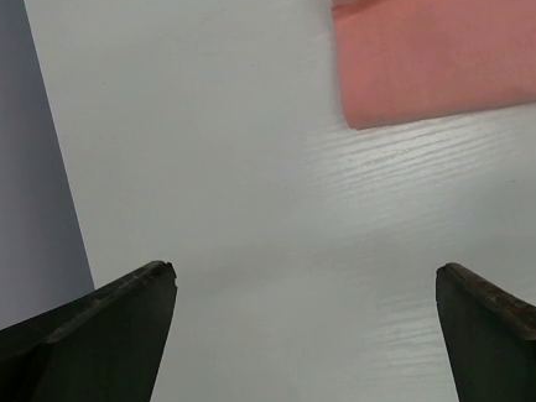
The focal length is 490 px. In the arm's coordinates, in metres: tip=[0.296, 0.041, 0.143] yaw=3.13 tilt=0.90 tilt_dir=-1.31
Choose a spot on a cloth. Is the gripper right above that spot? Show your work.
Cloth: pixel (467, 11)
Where the gripper would land: (384, 236)
Offset right in the image ≈ 0.045 m
Offset up in the image ≈ 0.114 m
Image right, in the arm's axes = (cos(yaw), sin(yaw)) = (cos(3.13), sin(3.13)) = (-1.000, 0.012)
Image up, in the arm's axes = (-sin(yaw), cos(yaw)) = (-0.012, -1.000)
Move = offset right × image right + offset up × image up = 0.045 × (-1.000, 0.012) + 0.114 × (-0.012, -1.000) = (-0.046, -0.113) m
Goal = tip + move = (0.296, 0.041) + (-0.046, -0.113) = (0.250, -0.072) m
Distance to move = √((-0.046)² + (-0.113)²) = 0.122 m
Lined up (within 0.02 m)? 0.122 ≥ 0.02, so no
